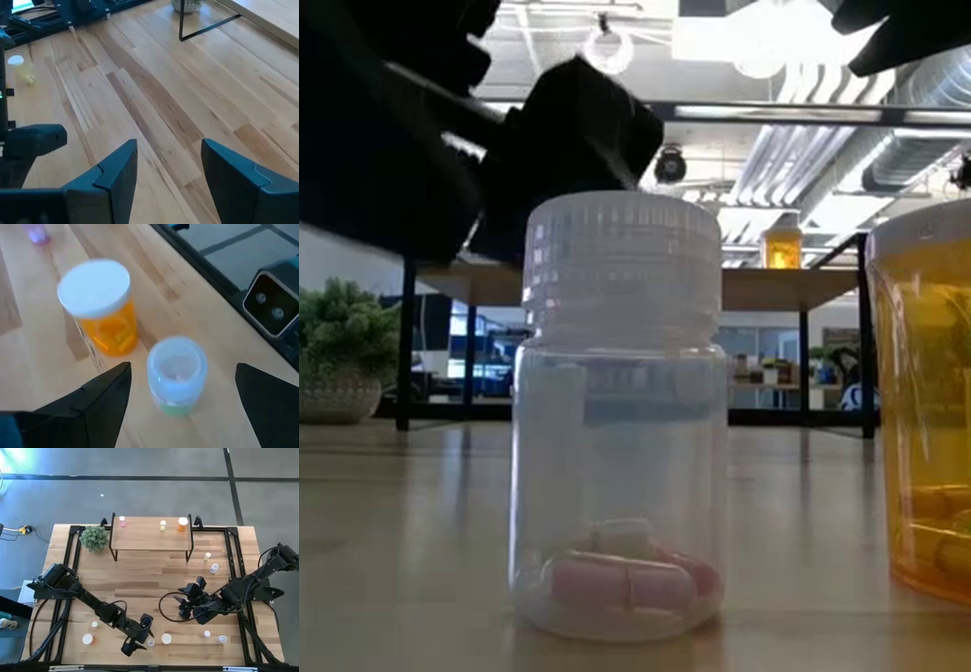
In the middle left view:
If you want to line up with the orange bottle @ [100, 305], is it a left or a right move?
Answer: left
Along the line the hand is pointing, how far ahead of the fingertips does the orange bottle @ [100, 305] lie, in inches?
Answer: 0.8
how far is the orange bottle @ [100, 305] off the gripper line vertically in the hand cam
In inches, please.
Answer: 1.3 up
